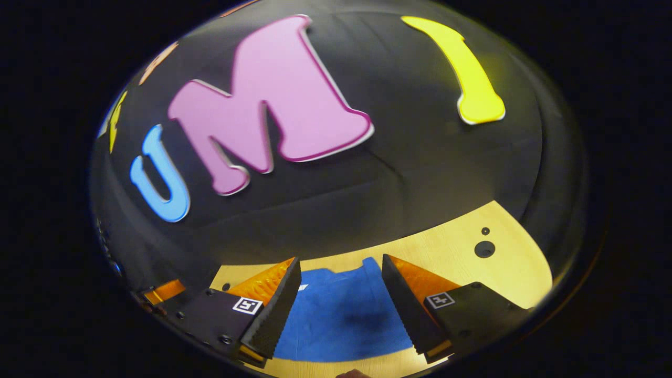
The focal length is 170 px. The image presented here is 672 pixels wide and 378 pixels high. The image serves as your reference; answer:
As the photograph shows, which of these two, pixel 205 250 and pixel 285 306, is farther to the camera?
pixel 205 250

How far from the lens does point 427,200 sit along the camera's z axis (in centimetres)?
32.3

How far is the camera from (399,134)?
0.238 m

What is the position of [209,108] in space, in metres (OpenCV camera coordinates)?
(-0.227, -0.172, 0.199)

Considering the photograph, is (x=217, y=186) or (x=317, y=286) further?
(x=317, y=286)

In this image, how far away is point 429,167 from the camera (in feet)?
0.894

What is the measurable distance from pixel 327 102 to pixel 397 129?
0.115 m

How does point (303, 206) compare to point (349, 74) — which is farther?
point (303, 206)

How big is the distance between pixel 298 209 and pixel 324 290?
0.736 ft

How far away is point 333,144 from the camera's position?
0.250 meters

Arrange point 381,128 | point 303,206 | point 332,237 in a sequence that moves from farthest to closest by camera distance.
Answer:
point 332,237, point 303,206, point 381,128

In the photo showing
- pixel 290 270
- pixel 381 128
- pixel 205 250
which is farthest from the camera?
pixel 205 250

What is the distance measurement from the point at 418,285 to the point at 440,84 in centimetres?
29.9

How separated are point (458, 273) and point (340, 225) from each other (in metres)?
0.292

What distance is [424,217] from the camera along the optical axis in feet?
1.170

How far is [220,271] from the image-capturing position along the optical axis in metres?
0.520

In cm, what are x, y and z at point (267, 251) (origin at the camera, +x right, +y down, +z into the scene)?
(-20.8, 19.9, 44.8)

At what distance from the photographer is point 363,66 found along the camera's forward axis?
171mm

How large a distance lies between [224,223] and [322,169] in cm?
32.8

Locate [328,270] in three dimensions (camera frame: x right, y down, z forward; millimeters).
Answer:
(-20, 223, 391)

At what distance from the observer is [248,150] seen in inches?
10.01

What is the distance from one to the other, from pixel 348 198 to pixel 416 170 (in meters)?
0.139

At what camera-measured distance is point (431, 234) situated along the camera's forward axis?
1.231 feet
